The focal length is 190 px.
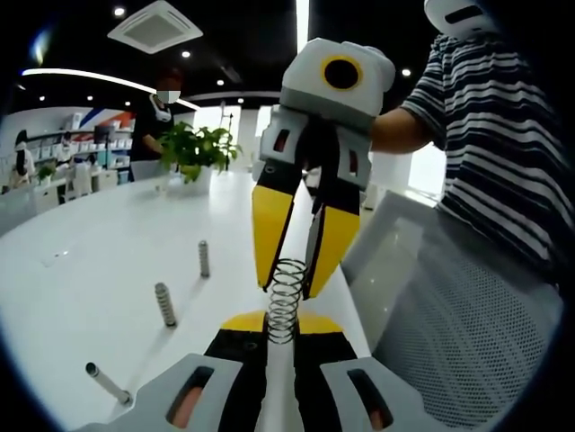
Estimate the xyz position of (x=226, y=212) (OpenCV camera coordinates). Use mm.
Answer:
(-176, -33, 571)

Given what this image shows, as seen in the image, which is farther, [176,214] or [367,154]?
[176,214]

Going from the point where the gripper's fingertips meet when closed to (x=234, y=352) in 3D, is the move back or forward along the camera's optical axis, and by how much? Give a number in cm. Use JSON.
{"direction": "back", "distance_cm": 5.3}

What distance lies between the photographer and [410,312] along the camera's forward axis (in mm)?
192

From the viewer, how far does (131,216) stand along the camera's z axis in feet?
1.45

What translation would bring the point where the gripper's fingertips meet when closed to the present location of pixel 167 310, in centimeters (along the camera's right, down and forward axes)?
(-12.4, 3.1, 4.1)

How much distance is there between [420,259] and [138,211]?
720 millimetres

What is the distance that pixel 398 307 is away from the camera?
22.1 centimetres

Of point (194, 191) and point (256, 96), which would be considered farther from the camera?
point (256, 96)

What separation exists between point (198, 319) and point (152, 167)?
1.35 metres

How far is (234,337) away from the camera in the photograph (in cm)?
7.4

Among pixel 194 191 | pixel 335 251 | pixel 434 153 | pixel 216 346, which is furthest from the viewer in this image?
pixel 434 153

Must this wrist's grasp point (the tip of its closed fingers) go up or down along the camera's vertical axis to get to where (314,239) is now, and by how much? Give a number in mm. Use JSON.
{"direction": "up", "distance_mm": 50}

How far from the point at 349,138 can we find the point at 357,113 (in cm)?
2.1

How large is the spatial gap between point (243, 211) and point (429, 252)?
521mm

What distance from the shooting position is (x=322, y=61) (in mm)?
90

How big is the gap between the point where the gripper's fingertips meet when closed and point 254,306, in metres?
0.12

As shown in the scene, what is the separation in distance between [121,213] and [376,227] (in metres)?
0.71

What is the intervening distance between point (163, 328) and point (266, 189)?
0.19 metres

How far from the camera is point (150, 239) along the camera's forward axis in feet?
1.11

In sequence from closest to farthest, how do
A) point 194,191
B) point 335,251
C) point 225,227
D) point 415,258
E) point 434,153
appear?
point 335,251
point 415,258
point 225,227
point 194,191
point 434,153

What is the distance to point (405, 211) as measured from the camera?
10.81 inches

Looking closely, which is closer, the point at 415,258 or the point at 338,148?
the point at 338,148

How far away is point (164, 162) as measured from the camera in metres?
0.70

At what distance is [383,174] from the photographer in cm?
408.1

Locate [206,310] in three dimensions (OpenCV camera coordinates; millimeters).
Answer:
(-94, 106, 201)

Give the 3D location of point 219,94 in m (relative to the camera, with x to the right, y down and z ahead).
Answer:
(-1.680, -3.370, 3.972)
